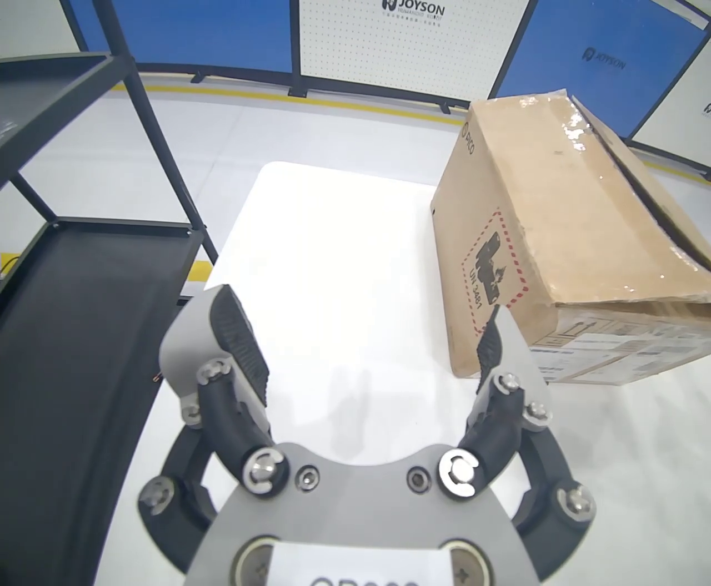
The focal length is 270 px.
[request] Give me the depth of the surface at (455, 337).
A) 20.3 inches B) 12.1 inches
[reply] B
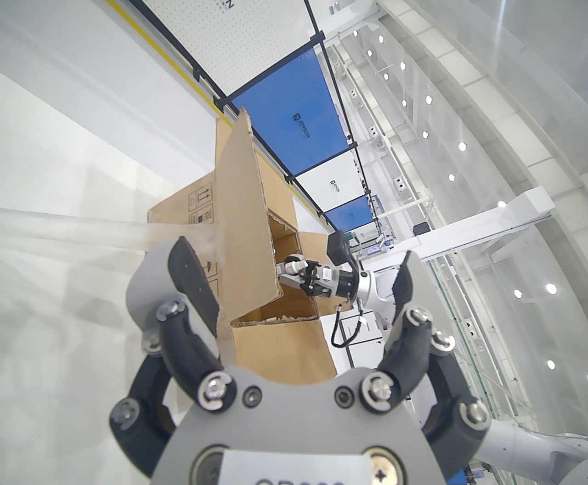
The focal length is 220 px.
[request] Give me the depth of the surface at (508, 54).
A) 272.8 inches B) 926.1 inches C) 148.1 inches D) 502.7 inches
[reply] C
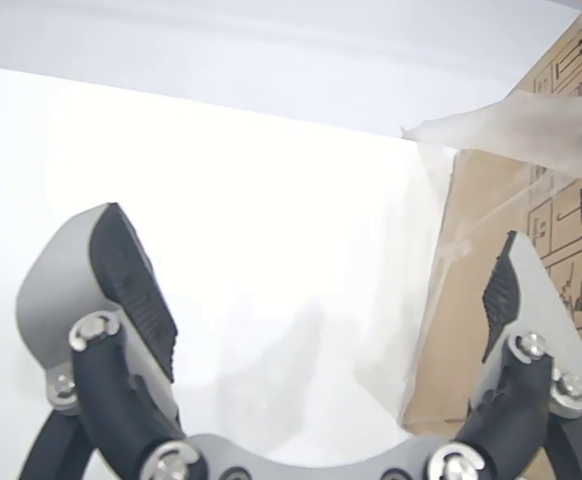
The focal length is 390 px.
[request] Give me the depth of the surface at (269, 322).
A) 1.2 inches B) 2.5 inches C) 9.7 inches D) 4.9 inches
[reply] C
